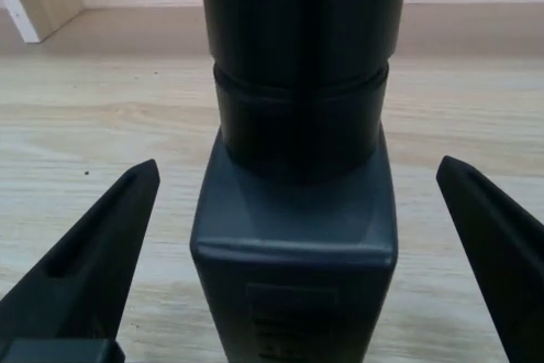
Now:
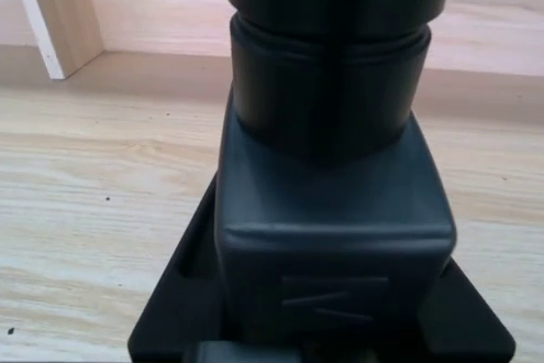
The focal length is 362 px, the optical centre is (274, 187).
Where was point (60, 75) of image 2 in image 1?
[35, 38]
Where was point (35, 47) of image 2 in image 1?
[4, 10]
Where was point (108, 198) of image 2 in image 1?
[87, 172]
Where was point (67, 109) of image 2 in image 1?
[42, 75]
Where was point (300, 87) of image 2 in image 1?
on the gripper
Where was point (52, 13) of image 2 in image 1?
out of view
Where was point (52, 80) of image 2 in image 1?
[26, 44]
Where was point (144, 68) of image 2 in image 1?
[128, 25]
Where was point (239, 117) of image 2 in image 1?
on the gripper
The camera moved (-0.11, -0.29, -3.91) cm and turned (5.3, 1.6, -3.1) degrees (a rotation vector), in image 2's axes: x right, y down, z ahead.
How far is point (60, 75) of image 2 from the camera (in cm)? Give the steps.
In image 1: (35, 38)
Lens distortion: small
Without the rotation = (35, 38) rotated by (-5.3, -1.6, 3.1) degrees = (36, 61)
Parallax in x = 36 − 60 = -24 px
Pixels from centre = 36 − 274 = -238 px
Depth = (focal length × move right − pixels from centre × move ahead) / parallax = (362 × (-0.11) − (-238) × (-3.91)) / (-24) = (-39.82 − 930.58) / (-24) = -970.4 / (-24) = 40.4 cm
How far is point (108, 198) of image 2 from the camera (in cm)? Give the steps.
In image 1: (87, 172)
Lens distortion: small
Without the rotation = (87, 172) rotated by (-5.3, -1.6, 3.1) degrees = (74, 195)
Parallax in x = 74 − 108 = -34 px
Pixels from centre = 74 − 274 = -200 px
Depth = (focal length × move right − pixels from centre × move ahead) / parallax = (362 × (-0.11) − (-200) × (-3.91)) / (-34) = (-39.82 − 782) / (-34) = -821.82 / (-34) = 24.2 cm
